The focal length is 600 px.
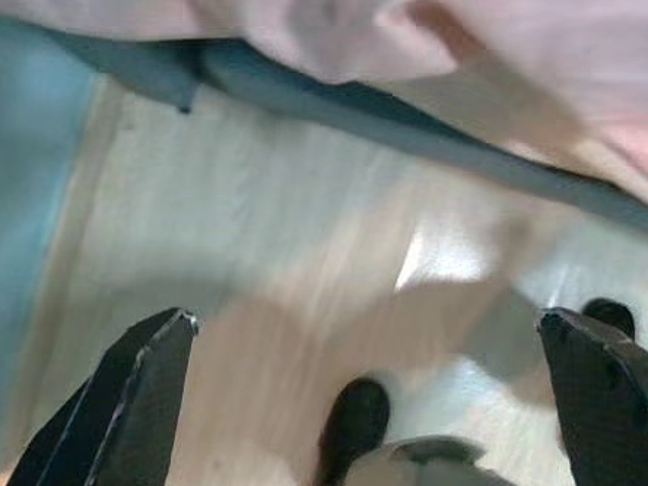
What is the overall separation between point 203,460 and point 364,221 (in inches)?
12.09

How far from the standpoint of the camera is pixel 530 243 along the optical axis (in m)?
0.638

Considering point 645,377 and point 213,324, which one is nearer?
point 645,377

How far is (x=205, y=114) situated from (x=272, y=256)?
0.166m

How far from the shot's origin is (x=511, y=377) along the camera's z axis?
647 mm

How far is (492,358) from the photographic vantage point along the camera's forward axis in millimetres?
640

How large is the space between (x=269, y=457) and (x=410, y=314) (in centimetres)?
21.6

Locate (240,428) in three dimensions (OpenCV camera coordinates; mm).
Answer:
(-90, 198, 638)

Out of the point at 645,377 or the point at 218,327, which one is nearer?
the point at 645,377

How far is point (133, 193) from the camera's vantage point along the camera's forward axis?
0.625 meters

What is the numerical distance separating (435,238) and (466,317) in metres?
0.091

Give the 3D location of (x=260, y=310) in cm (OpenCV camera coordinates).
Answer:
(-6.8, 7.2, 64.1)

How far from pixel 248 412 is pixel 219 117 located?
0.316 metres

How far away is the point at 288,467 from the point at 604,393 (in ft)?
1.972

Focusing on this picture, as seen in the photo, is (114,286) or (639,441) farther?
(114,286)

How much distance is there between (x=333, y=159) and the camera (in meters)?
0.634

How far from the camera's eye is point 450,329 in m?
0.639

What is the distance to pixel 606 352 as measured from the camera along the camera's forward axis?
9.0 cm

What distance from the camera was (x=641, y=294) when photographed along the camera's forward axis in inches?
25.43

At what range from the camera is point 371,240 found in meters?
0.638

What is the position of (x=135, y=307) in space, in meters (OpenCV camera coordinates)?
(-0.202, 0.068, 0.637)
